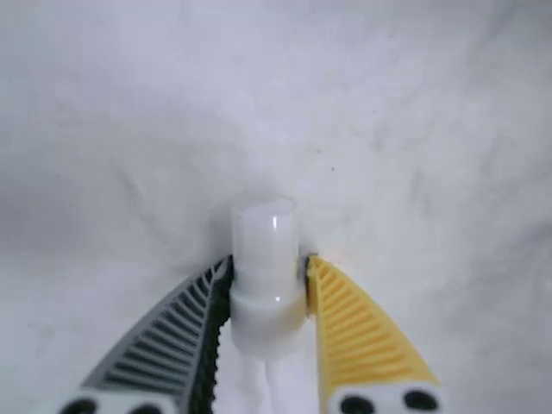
Input: closer to camera: pixel x=127, y=189 or pixel x=457, y=351?
Output: pixel x=127, y=189
Input: which is deeper pixel x=36, y=269 or pixel x=472, y=65
Output: pixel x=36, y=269
Input: Which one's nearer, pixel x=383, y=15 or pixel x=16, y=367?
Output: pixel x=383, y=15
Input: Measure how far pixel x=127, y=189 and pixel x=472, y=65 are from each other. Give it in m. Roughly is fine.
Output: 0.11
Input: How far away from the viewer does pixel x=51, y=127 sit? Give it in m. Roughly is fine.
Output: 0.12
